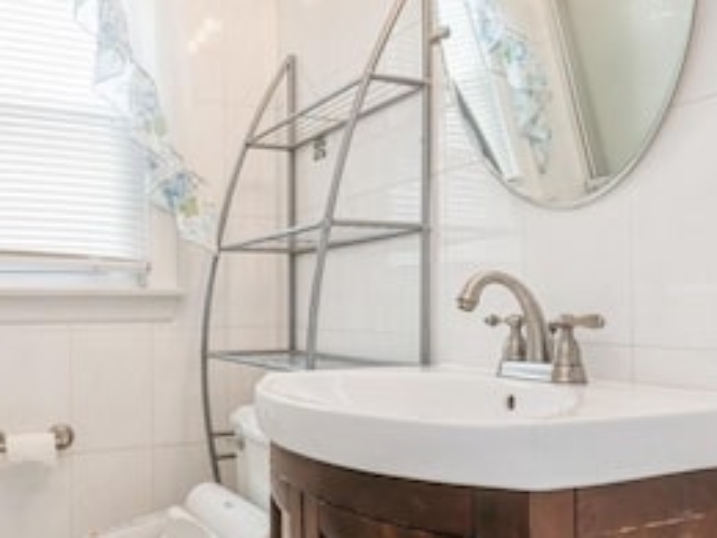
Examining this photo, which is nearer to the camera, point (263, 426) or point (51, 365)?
point (263, 426)

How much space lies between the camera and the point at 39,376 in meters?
1.92

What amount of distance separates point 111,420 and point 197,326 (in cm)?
33

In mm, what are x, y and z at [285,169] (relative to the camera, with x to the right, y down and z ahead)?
(-212, -279, 2242)

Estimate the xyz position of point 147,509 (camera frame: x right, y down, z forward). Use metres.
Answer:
(-0.55, 0.63, 2.05)

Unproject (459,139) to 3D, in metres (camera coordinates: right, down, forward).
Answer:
(0.19, -0.25, 1.54)

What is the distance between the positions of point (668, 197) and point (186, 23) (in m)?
1.48

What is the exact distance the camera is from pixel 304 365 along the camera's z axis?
73.8 inches

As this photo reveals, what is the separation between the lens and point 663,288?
1102 millimetres

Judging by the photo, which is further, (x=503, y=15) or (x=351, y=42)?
(x=351, y=42)

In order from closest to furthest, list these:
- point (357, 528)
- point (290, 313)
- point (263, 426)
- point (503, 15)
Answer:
point (357, 528)
point (263, 426)
point (503, 15)
point (290, 313)

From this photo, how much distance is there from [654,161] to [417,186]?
1.99 ft

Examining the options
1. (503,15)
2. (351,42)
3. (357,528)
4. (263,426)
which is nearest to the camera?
(357,528)

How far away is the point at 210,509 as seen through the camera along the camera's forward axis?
1713 mm

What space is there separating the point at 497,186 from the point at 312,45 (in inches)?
33.4

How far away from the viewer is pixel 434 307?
1587 mm

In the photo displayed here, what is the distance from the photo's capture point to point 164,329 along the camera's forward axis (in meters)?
2.08

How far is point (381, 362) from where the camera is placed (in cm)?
173

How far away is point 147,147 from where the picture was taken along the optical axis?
198 centimetres

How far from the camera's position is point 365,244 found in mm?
1822

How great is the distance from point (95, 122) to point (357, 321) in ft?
2.75

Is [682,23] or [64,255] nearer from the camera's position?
[682,23]

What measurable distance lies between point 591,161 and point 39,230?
52.6 inches
